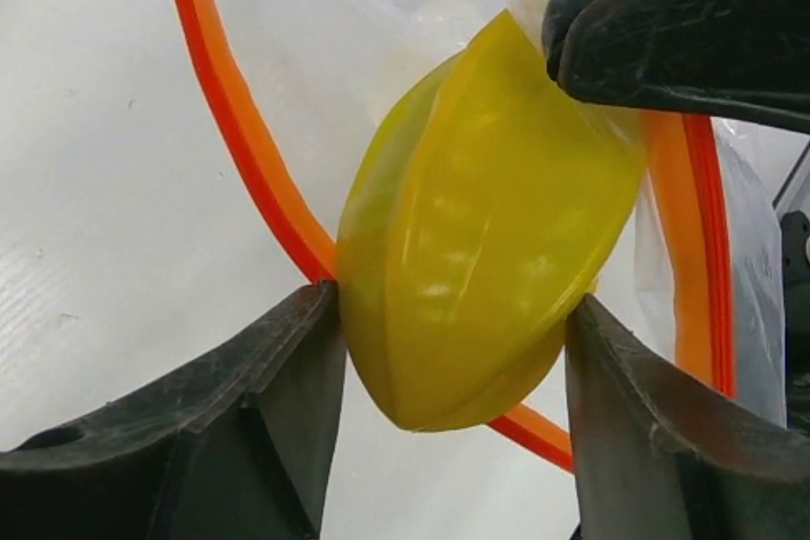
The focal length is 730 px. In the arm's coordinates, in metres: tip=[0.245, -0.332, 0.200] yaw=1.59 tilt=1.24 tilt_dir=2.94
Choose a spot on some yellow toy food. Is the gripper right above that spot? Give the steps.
Yellow toy food: pixel (494, 192)
Going straight down, the gripper lands at: (453, 301)
Error right in the image ≈ -0.011 m, after correcting for the viewing angle (in raw pixels, the point is right of the landing spot)
Error up in the image ≈ 0.013 m
Image right, in the arm's axes = (cos(yaw), sin(yaw)) = (cos(1.59), sin(1.59)) = (-0.019, 1.000)
Image up, in the arm's axes = (-sin(yaw), cos(yaw)) = (-1.000, -0.019)
Move = error right × image right + error up × image up = -0.011 × (-0.019, 1.000) + 0.013 × (-1.000, -0.019) = (-0.013, -0.011) m
Goal = tip + move = (0.245, -0.332) + (-0.013, -0.011) = (0.232, -0.343) m
Length of the move = √((-0.013)² + (-0.011)²) = 0.017 m
Lined up (within 0.02 m)? 0.017 < 0.02, so yes
